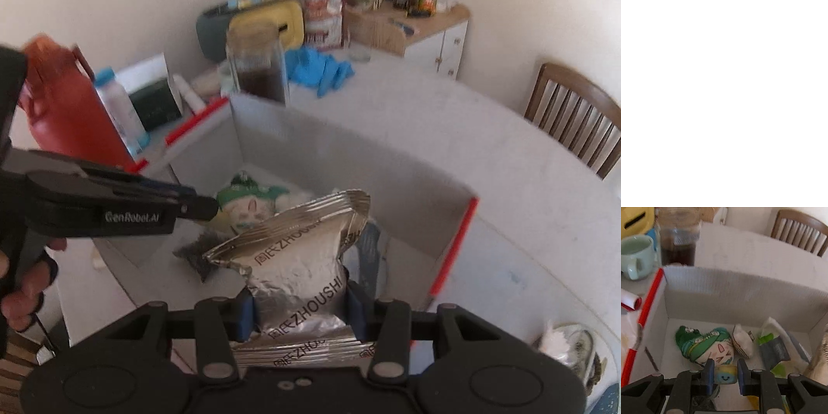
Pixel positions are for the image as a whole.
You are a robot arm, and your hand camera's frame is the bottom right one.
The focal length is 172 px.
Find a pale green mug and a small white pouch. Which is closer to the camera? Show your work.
Pale green mug: at (635, 254), depth: about 26.6 cm
Small white pouch: at (743, 345), depth: about 24.1 cm
Compare the depths: 24.1 < 26.6
Closer to the camera: small white pouch
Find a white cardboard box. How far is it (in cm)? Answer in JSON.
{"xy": [739, 286], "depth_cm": 23.5}
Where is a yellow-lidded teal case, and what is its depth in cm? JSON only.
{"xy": [633, 217], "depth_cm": 33.2}
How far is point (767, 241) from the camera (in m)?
0.532
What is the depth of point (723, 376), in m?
0.128
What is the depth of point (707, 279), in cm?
22.6
